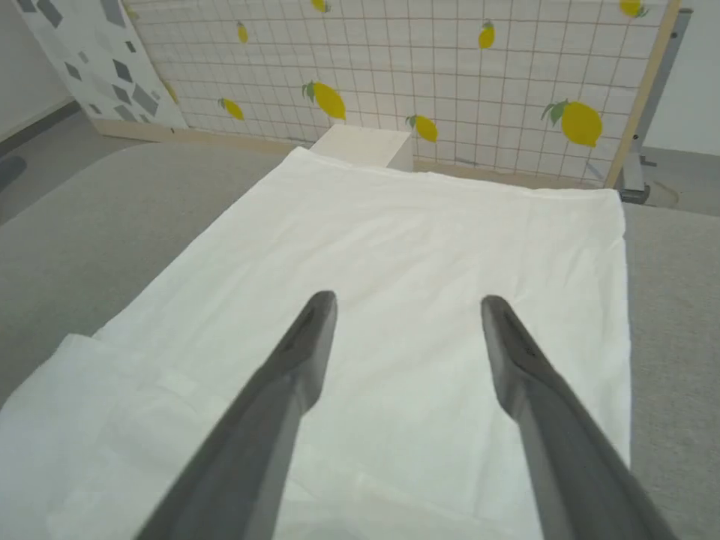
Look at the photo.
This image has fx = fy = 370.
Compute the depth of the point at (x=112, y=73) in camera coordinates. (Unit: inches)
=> Roughly 49 inches.
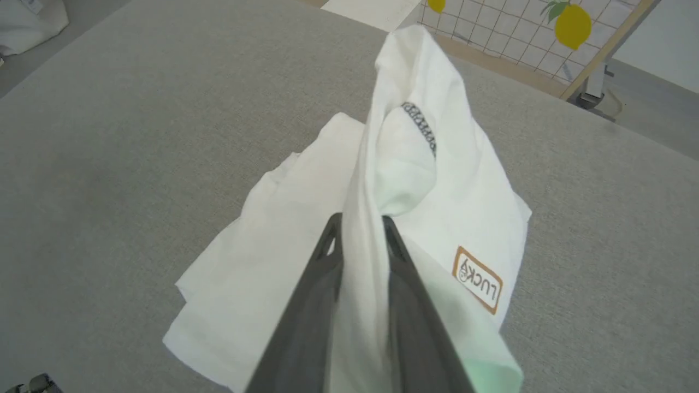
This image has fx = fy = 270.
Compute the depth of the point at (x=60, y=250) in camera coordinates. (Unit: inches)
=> Roughly 8 inches.
